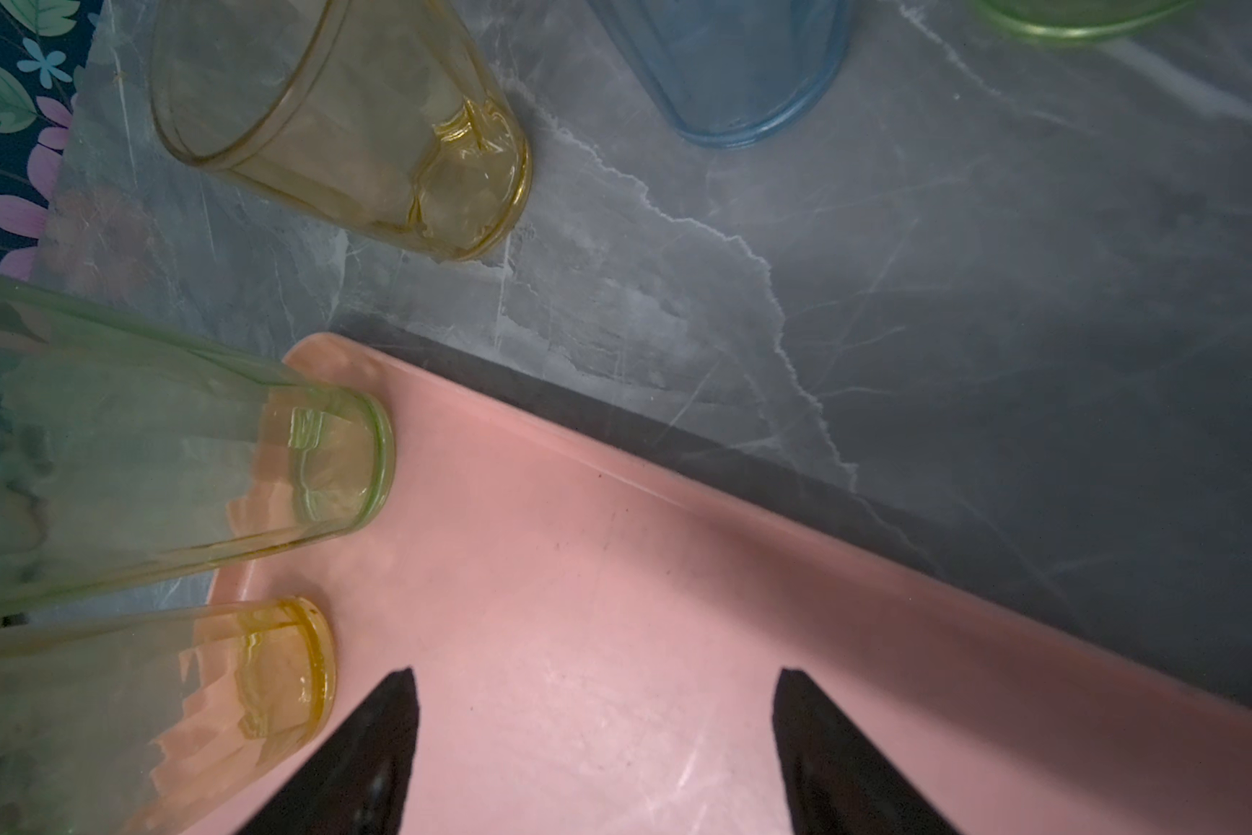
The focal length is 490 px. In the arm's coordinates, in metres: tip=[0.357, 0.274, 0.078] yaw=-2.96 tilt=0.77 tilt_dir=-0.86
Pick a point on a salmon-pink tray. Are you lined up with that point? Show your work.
Salmon-pink tray: at (594, 605)
Spot straight below the gripper: (673, 628)
Error right in the image ~ -0.027 m
Error up in the image ~ 0.004 m
Image right, in the arm's axes = (cos(yaw), sin(yaw)) = (cos(-2.96), sin(-2.96)) = (-0.984, -0.181)
Image up, in the arm's axes = (-sin(yaw), cos(yaw)) = (0.181, -0.984)
Move = error right * image right + error up * image up = -0.027 * (-0.984, -0.181) + 0.004 * (0.181, -0.984) = (0.027, 0.001) m
Target = tip + move = (0.357, 0.274) + (0.027, 0.001) = (0.384, 0.275) m
Length of the move = sqrt(0.027**2 + 0.001**2) = 0.027 m
Lined up (within 0.02 m)? 0.027 >= 0.02, so no
